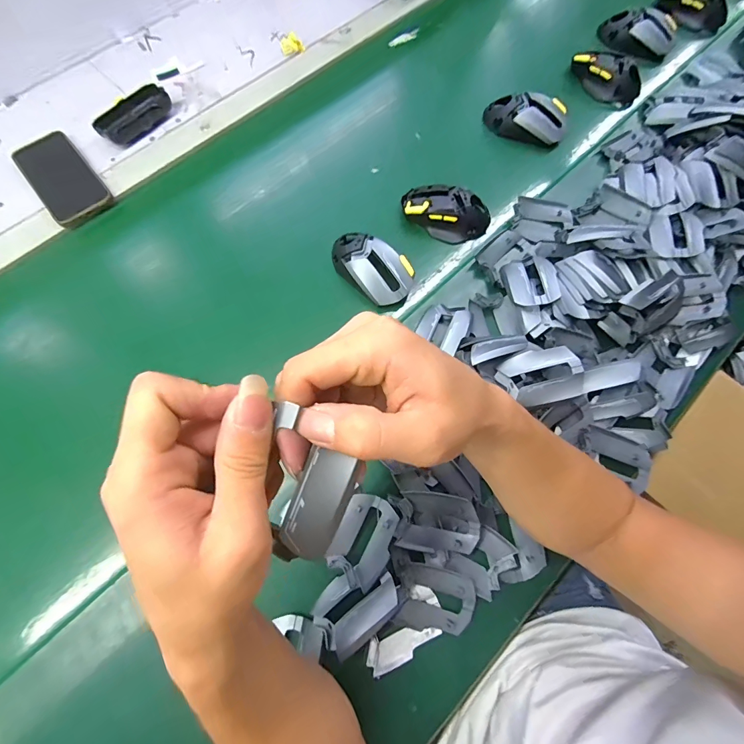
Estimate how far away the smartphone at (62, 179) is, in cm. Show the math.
Edges: (36, 140), (90, 217)
True size parallel to the image plane ≈ 12.8 cm
Size in pixels = sqrt((90 - 36)^2 + (217 - 140)^2) = 94 px
Focal length ≈ 390 px
Depth = focal length * true size / size in pixels = 390 * 12.8 / 94 = 53.1 cm
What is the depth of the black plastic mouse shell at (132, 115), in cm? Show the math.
Edges: (100, 136), (164, 88)
True size parallel to the image plane ≈ 11.6 cm
Size in pixels = sqrt((164 - 100)^2 + (136 - 88)^2) = 80 px
Depth = focal length * true size / size in pixels = 390 * 11.6 / 80 = 56.5 cm
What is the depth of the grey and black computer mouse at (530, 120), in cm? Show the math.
Edges: (484, 109), (565, 129)
True size parallel to the image plane ≈ 12.3 cm
Size in pixels = sqrt((565 - 484)^2 + (129 - 109)^2) = 83 px
Depth = focal length * true size / size in pixels = 390 * 12.3 / 83 = 57.8 cm
